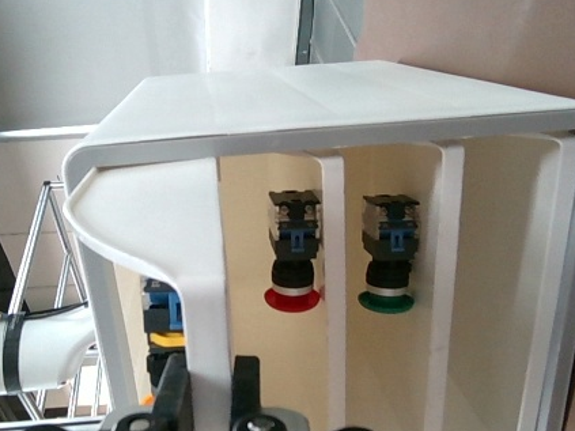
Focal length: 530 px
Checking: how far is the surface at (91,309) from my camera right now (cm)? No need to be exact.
28
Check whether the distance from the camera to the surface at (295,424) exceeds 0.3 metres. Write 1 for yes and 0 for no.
0
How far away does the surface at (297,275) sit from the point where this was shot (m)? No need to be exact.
0.36
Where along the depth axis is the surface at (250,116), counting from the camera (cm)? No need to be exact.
31
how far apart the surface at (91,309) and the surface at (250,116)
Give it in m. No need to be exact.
0.14
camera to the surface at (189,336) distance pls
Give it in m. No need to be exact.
0.14
